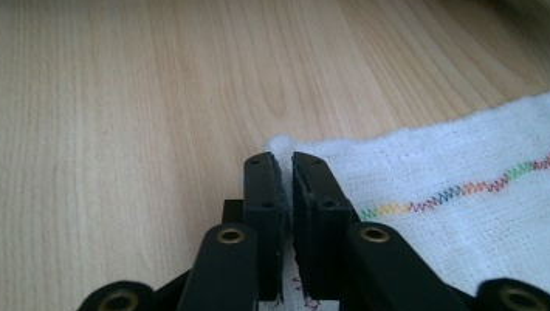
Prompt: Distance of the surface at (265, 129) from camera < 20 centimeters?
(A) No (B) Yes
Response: B

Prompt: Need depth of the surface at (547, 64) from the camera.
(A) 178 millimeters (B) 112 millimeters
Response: A

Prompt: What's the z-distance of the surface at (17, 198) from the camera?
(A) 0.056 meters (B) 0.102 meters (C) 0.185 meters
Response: B

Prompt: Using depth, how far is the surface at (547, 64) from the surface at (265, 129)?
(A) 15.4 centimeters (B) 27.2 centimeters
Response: A

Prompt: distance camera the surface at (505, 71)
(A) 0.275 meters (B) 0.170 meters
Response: B

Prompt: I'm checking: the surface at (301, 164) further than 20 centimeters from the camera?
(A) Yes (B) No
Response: B

